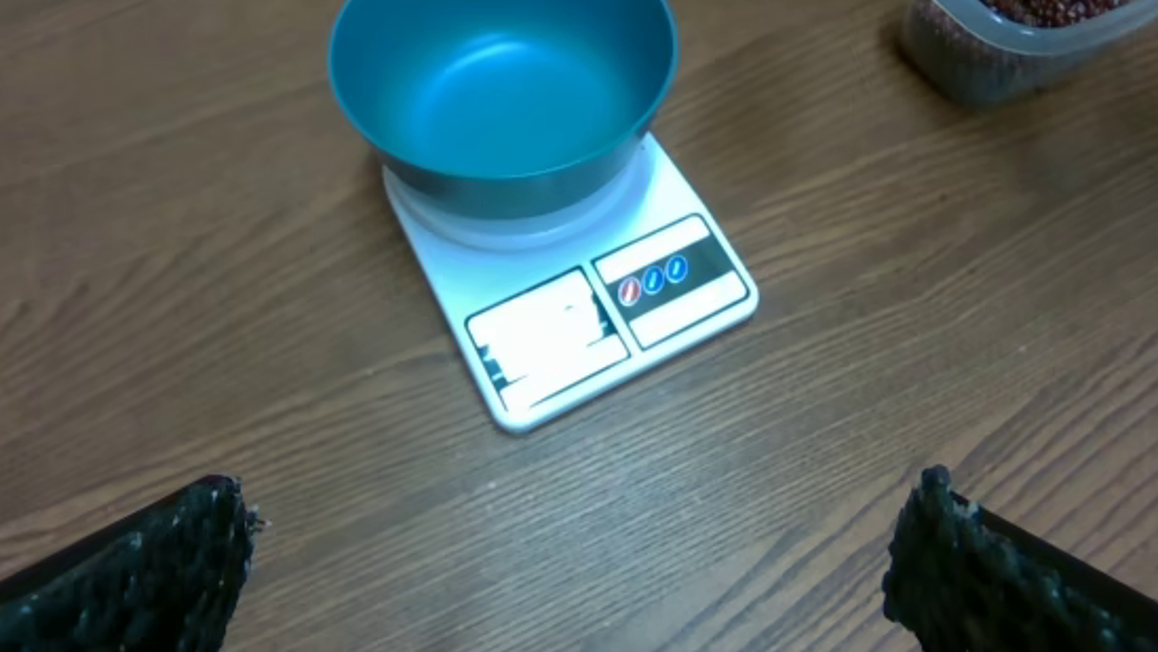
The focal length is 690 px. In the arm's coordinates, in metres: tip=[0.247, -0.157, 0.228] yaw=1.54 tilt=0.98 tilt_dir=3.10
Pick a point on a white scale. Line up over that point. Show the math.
White scale: at (587, 288)
Going straight down, the gripper lands at: (569, 624)
Gap right in the image ~ 0.006 m
Gap up in the image ~ 0.156 m
Image right, in the arm's axes = (cos(yaw), sin(yaw)) = (cos(1.54), sin(1.54)) = (0.031, 1.000)
Image up, in the arm's axes = (-sin(yaw), cos(yaw)) = (-1.000, 0.031)
Move = gap right * image right + gap up * image up = 0.006 * (0.031, 1.000) + 0.156 * (-1.000, 0.031) = (-0.156, 0.011) m
New position = tip + move = (0.247, -0.157) + (-0.156, 0.011) = (0.091, -0.146) m
Length of the move = sqrt((-0.156)**2 + 0.011**2) = 0.156 m
Lined up already (within 0.02 m)? 0.156 >= 0.02, so no
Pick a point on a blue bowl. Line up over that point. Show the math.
Blue bowl: at (503, 62)
Going straight down, the gripper lands at: (569, 624)
Gap right in the image ~ -0.046 m
Gap up in the image ~ 0.293 m
Image right, in the arm's axes = (cos(yaw), sin(yaw)) = (cos(1.54), sin(1.54)) = (0.031, 1.000)
Image up, in the arm's axes = (-sin(yaw), cos(yaw)) = (-1.000, 0.031)
Move = gap right * image right + gap up * image up = -0.046 * (0.031, 1.000) + 0.293 * (-1.000, 0.031) = (-0.294, -0.037) m
New position = tip + move = (0.247, -0.157) + (-0.294, -0.037) = (-0.047, -0.194) m
Length of the move = sqrt((-0.294)**2 + (-0.037)**2) = 0.296 m
Lined up already (within 0.02 m)? 0.296 >= 0.02, so no
